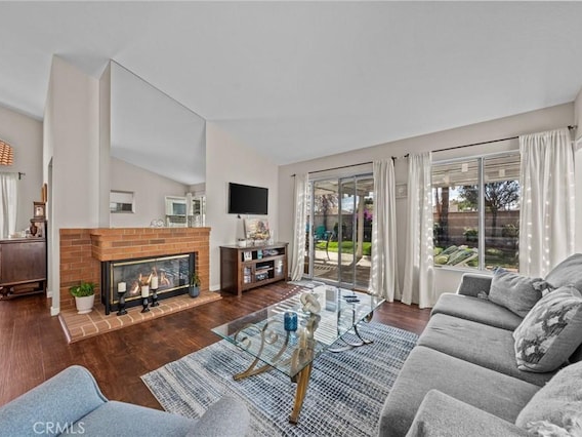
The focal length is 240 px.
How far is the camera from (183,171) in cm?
366

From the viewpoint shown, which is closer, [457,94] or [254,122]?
[457,94]

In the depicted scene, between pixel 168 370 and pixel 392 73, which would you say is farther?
pixel 392 73

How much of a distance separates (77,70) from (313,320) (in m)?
3.99

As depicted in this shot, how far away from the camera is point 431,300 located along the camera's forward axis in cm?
330

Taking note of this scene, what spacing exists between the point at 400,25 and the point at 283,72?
3.77 ft

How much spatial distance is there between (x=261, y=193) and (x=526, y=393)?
4.18m

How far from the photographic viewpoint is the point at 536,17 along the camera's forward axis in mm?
1690

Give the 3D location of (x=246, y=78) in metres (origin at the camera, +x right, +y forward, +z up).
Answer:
(-0.51, 2.71, 1.58)

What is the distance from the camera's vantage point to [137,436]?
807 mm

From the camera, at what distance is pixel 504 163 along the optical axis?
3003 millimetres

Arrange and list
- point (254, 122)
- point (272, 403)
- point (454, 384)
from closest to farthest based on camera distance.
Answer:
point (454, 384), point (272, 403), point (254, 122)

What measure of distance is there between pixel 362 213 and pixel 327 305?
2127mm

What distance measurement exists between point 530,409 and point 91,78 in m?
4.66

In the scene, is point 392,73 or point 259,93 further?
point 259,93

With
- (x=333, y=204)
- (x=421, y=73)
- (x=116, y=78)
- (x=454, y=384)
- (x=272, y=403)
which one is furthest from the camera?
(x=333, y=204)

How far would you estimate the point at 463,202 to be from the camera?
3.30 metres

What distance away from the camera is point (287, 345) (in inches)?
68.5

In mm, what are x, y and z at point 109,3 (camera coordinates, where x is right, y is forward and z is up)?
(-1532, 2003, 1803)

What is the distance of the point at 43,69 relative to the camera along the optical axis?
9.87ft

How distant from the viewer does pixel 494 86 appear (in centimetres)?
236

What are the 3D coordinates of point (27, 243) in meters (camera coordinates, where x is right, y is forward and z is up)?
(-3.88, 3.49, -0.37)

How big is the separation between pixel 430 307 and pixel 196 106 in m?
4.29
